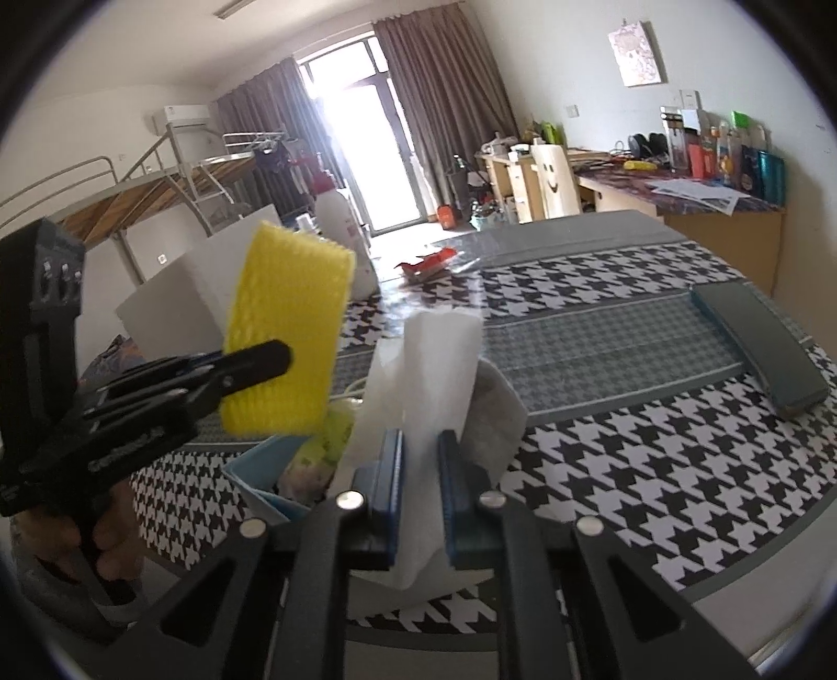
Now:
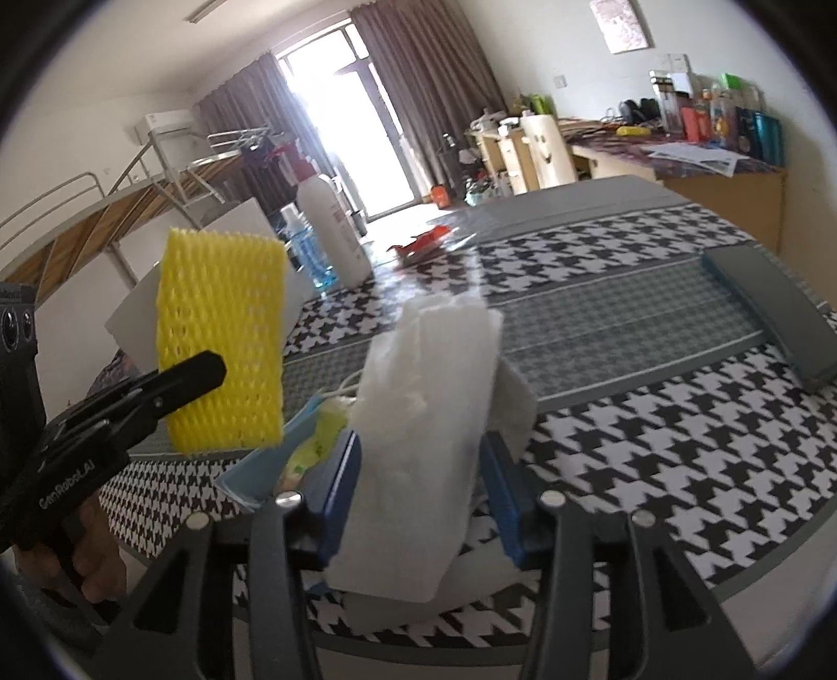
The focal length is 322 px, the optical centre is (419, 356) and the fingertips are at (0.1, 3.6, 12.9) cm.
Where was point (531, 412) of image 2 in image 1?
[521, 425]
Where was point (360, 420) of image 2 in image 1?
[364, 420]
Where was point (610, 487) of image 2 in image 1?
[589, 494]
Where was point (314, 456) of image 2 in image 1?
[321, 450]
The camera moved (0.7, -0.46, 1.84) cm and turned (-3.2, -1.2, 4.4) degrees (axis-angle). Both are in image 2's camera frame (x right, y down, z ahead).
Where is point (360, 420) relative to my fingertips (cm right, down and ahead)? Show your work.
Same point in image 1: (364, 420)
Lens distortion: too large to triangulate
Depth ≈ 11.8 cm
Right of the camera = (x - centre x) * depth / focal length = (360 - 419) * 11.8 / 322 = -2.2 cm
Down from the camera = (y - centre y) * depth / focal length = (420 - 356) * 11.8 / 322 = 2.3 cm
From the fingertips = (right, down, depth) - fingertips = (-2.2, 2.3, 11.8) - (0.1, 3.6, 12.9) = (-2.3, -1.3, -1.1) cm
Between the fingers? maybe
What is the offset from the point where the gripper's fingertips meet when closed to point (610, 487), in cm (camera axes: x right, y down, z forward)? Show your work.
Same point in image 1: (589, 494)
Lens distortion: too large to triangulate
Depth ≈ 12.0 cm
Right of the camera ≈ 8.8 cm
Down from the camera ≈ 6.0 cm
From the fingertips = (right, down, depth) - fingertips = (8.8, 6.0, 12.0) - (0.1, 3.6, 12.9) = (8.7, 2.4, -0.9) cm
Between the fingers? no
